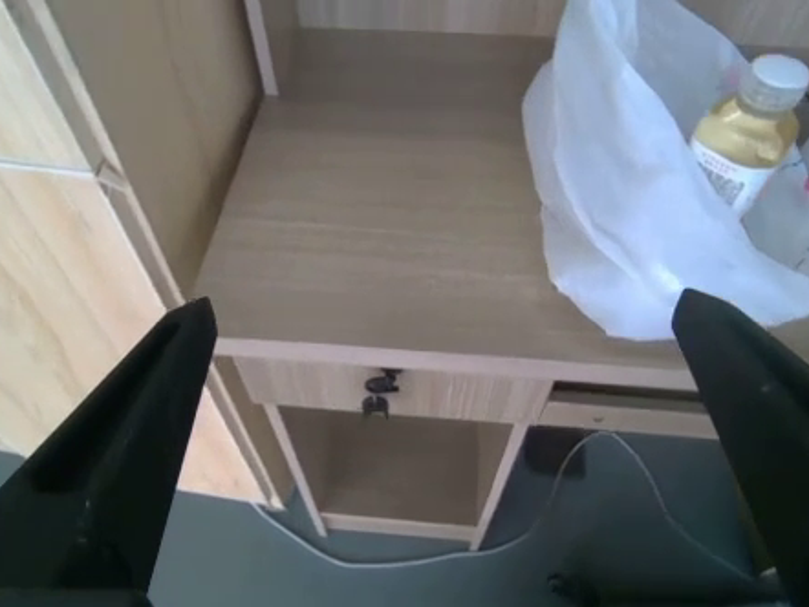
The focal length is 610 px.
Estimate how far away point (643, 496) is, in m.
1.11
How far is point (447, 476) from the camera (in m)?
1.01
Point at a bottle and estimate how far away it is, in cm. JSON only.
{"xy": [745, 134], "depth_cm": 41.1}
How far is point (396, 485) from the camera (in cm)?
100.7
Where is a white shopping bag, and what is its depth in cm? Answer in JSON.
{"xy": [648, 238], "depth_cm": 43.9}
